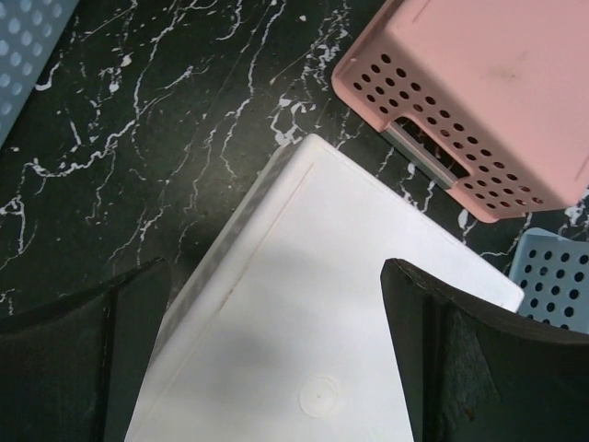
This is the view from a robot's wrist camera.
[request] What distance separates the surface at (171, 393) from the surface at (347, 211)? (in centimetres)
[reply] Around 14.7 cm.
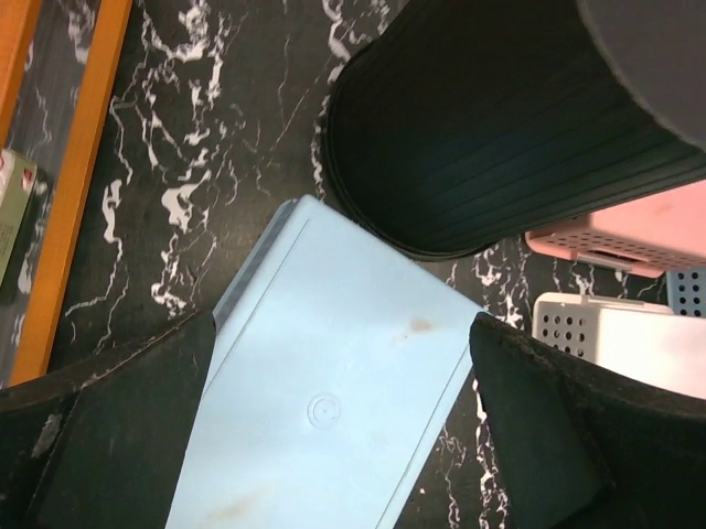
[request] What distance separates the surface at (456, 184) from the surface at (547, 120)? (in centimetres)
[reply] Around 8.5 cm.
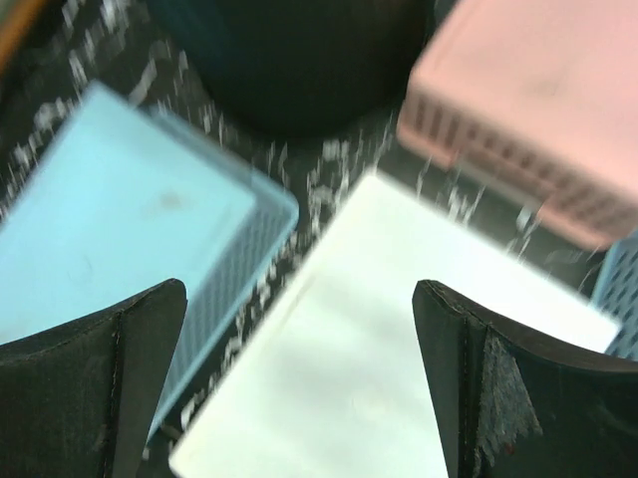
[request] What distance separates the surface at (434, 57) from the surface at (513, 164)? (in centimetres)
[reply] Around 10.1 cm.
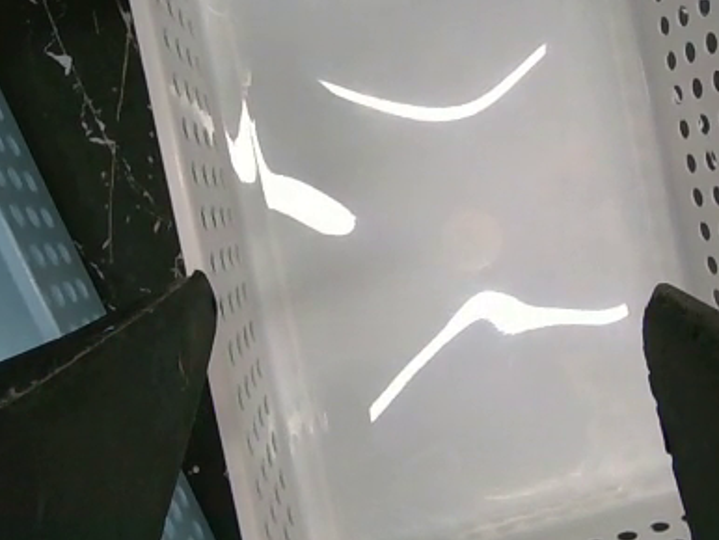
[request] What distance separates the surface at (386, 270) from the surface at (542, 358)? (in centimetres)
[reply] Around 7.9 cm.
